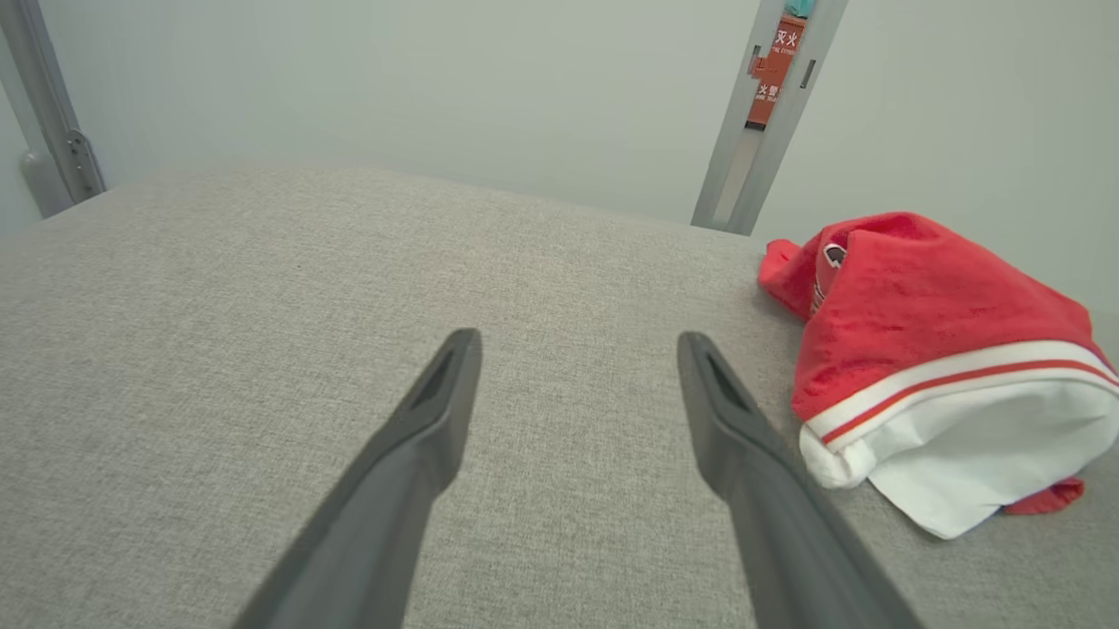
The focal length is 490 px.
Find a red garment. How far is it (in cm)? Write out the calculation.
Location: (937, 345)
Endpoints: (869, 481), (993, 253)
Apparent size = sqrt((993 - 869)**2 + (481 - 253)**2) = 260 px
Real size ~ 11.7 cm
Depth = focal length * real size / apparent size = 490 * 11.7 / 260 = 22.1 cm
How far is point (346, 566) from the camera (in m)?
0.062
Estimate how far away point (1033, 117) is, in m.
0.638
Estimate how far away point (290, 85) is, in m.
0.678
